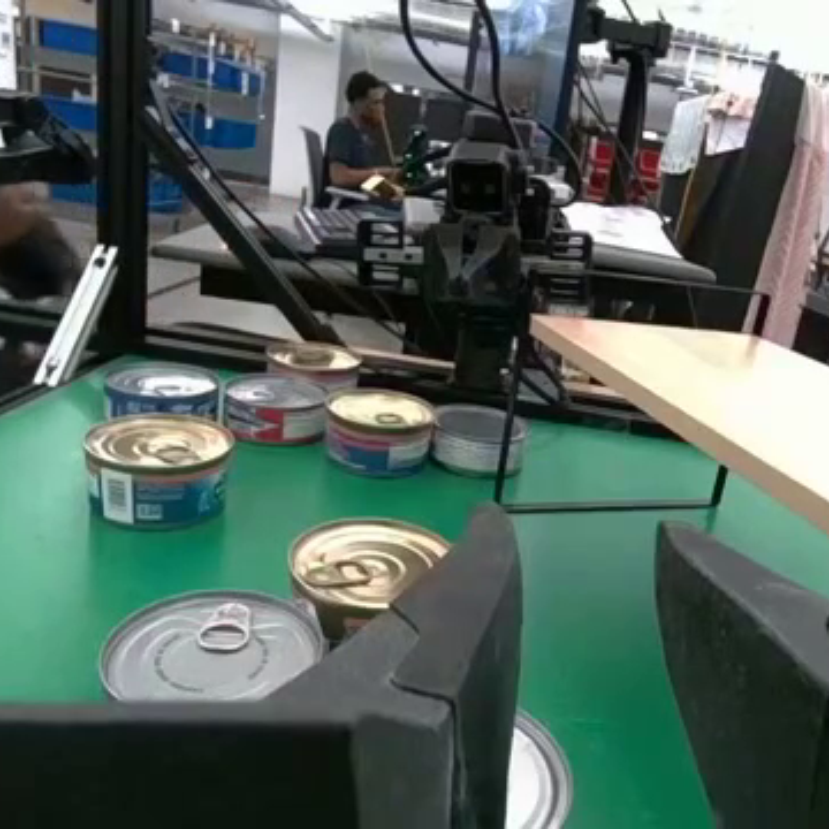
Q1. Would the left-right distance between the silver-lidded can at (x=542, y=781) and the gold-lidded can at (x=362, y=556) start shrinking if the silver-lidded can at (x=542, y=781) rolled toward the right of the picture? Format: JSON
A1. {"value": "no"}

Q2. If this photo were turned upside down, which would then appear lower in it: the gold-lidded can at (x=362, y=556) or the silver-lidded can at (x=542, y=781)? Format: JSON
A2. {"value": "the gold-lidded can"}

Q3. Which half of the photo should I crop off to remove the silver-lidded can at (x=542, y=781), right or left? Format: JSON
A3. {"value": "right"}

